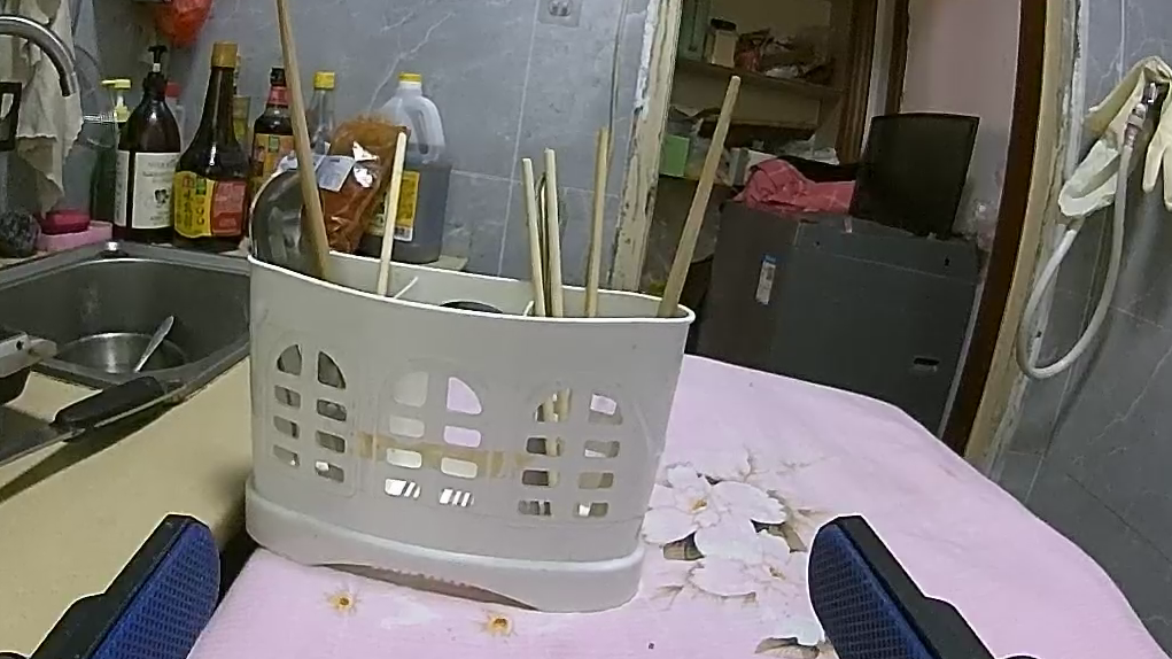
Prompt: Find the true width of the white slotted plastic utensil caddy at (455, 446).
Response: 17.3 centimetres

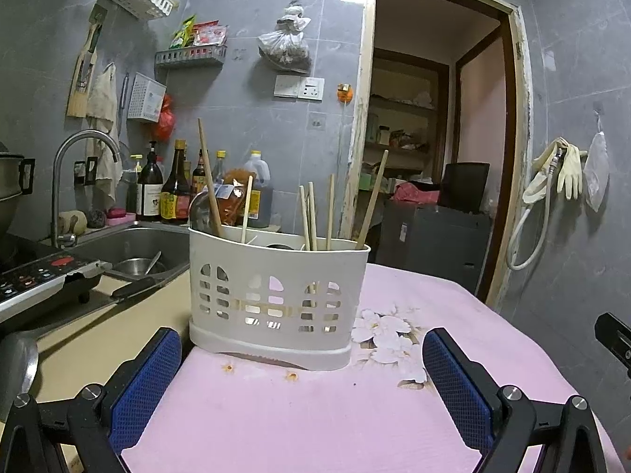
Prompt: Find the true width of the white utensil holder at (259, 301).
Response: 17.2 centimetres

